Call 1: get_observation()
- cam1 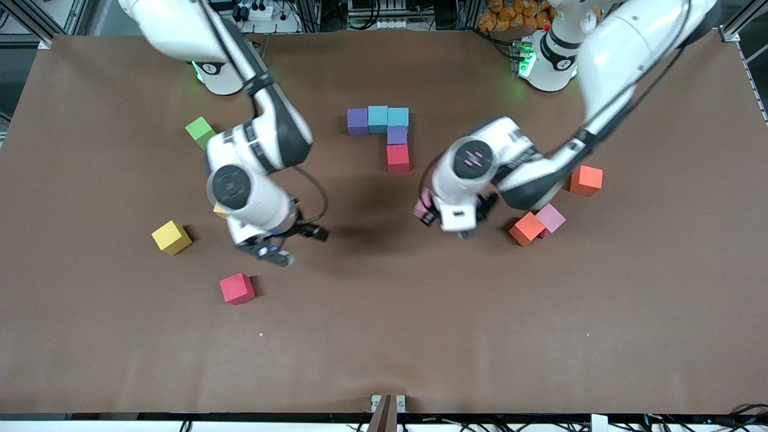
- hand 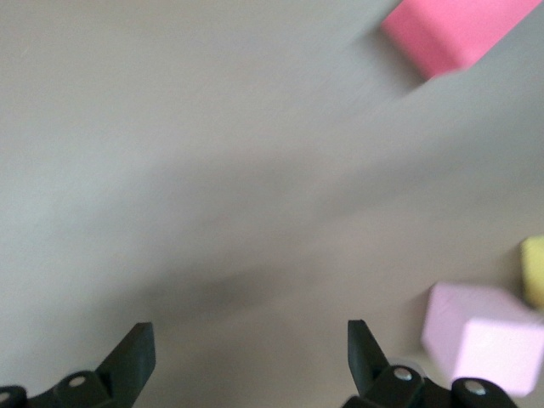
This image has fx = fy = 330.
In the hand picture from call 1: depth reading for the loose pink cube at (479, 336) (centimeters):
25
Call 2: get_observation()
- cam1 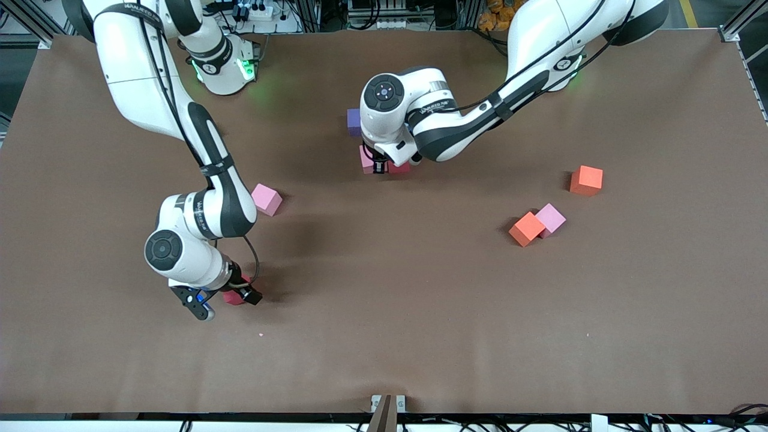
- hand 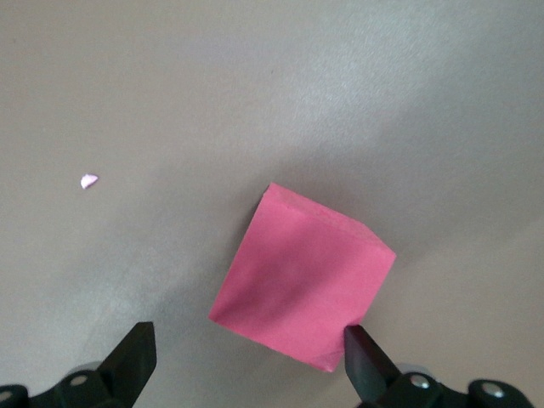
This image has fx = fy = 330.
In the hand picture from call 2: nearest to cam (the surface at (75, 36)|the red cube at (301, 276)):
red cube at (301, 276)
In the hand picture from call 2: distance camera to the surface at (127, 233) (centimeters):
20
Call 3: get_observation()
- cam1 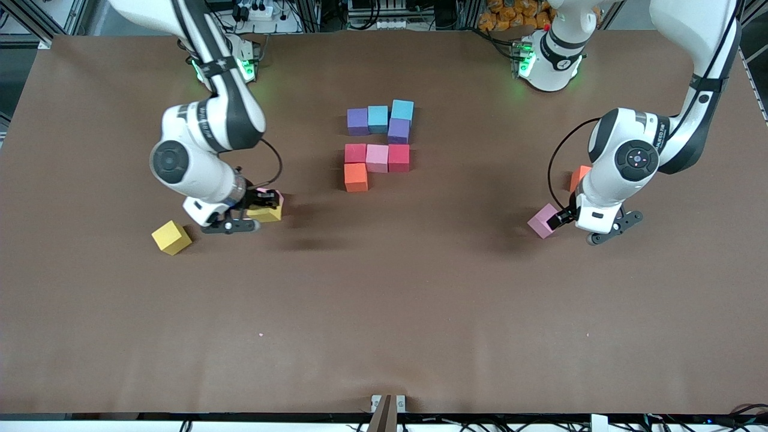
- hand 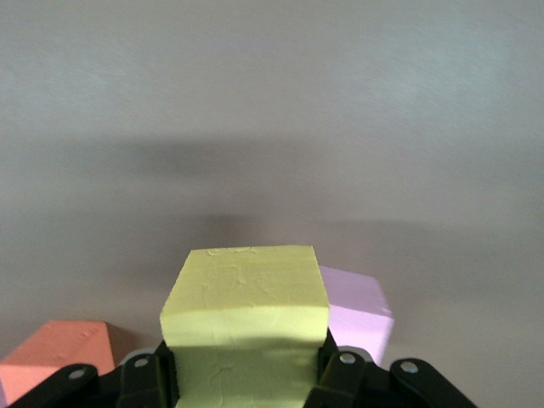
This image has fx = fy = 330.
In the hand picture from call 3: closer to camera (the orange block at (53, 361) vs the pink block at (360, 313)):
pink block
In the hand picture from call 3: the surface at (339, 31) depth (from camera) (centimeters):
24
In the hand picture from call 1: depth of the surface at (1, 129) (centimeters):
29
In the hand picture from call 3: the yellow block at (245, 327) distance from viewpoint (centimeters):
11
